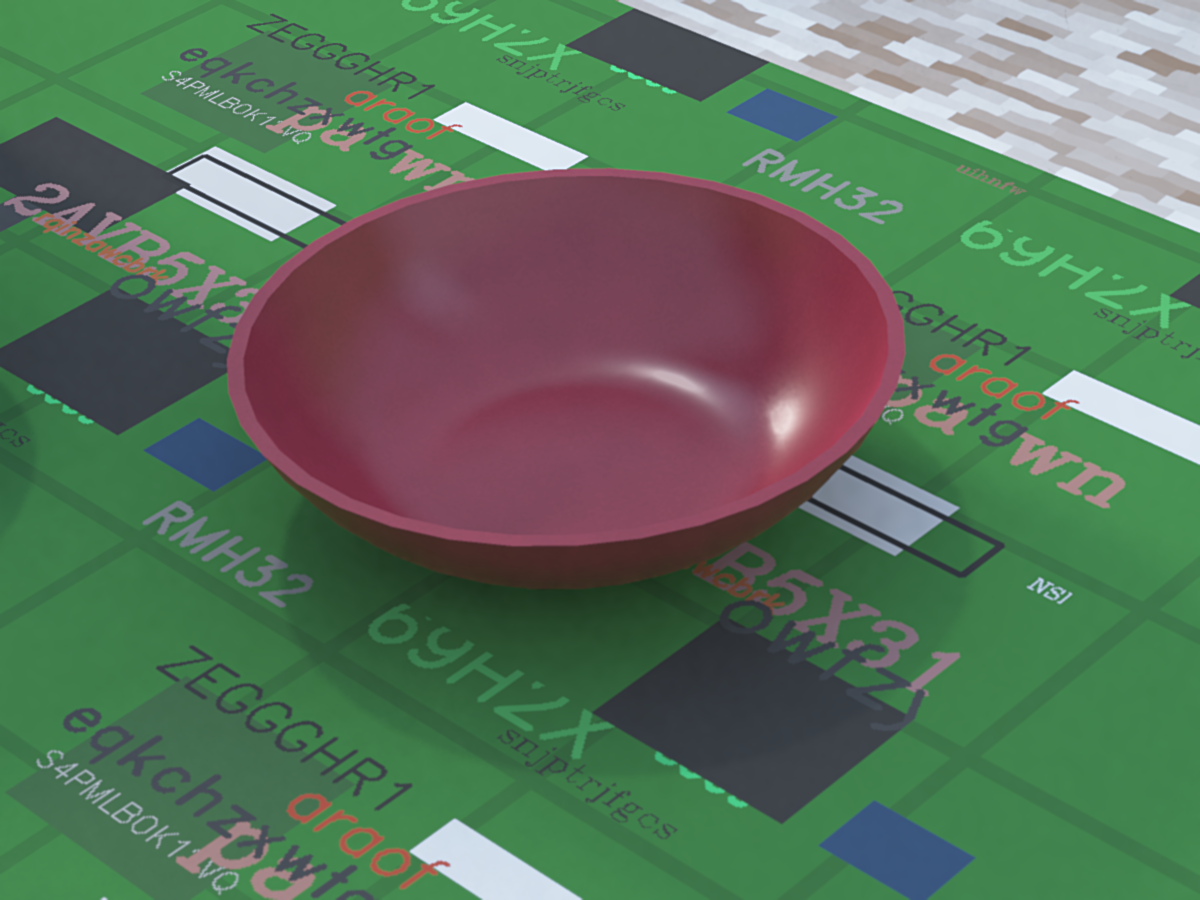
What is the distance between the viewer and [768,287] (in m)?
0.60

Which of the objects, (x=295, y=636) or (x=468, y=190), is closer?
(x=295, y=636)

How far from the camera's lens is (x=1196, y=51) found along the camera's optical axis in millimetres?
2139

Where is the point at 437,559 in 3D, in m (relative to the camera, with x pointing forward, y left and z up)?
(0.524, 0.028, -0.019)

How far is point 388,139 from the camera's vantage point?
69.0cm

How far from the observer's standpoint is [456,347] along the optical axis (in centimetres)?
60.3

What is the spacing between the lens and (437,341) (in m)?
0.60

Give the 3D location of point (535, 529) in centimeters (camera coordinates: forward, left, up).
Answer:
(56.2, 1.2, -1.5)

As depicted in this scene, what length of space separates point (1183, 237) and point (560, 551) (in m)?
0.19

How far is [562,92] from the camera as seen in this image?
704 millimetres

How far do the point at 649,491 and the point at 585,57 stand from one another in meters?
0.18

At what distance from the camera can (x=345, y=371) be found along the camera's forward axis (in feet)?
1.93

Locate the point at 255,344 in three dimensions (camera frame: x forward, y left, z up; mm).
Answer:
(568, 64, 20)

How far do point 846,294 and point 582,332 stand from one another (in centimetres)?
5.8

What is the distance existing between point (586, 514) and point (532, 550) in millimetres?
53

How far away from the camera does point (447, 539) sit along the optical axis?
1.686 ft

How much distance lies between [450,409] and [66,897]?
0.14 metres

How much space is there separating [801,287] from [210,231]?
14.3cm

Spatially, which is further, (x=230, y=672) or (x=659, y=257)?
(x=659, y=257)

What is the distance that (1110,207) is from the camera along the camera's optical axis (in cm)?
65.3
